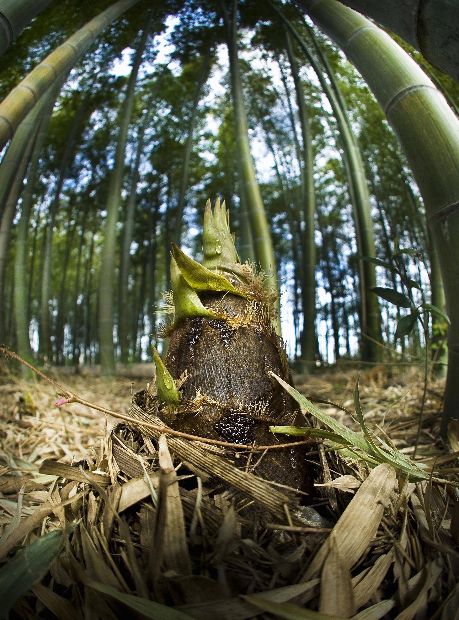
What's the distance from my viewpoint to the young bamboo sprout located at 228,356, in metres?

0.310 m

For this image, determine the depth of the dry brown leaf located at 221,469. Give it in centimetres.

27.1 cm

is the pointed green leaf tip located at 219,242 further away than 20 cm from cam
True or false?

True

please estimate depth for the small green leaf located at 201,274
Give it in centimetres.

30.8 cm

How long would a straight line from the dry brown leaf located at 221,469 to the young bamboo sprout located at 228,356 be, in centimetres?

8.3 cm

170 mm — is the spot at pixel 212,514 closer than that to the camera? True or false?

False

